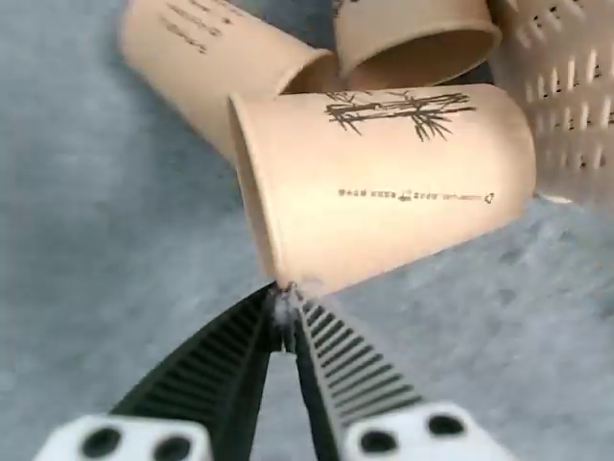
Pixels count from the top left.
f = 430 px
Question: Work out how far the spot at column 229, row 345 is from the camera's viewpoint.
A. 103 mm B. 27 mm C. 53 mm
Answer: A

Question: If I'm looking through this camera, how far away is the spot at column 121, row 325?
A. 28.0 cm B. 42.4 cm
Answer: A

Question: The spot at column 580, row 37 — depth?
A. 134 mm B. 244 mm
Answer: A

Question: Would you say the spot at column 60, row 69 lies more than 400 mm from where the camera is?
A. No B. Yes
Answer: A

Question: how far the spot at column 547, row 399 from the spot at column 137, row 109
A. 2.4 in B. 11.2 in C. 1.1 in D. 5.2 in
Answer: B

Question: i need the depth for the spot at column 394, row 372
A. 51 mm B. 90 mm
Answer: B

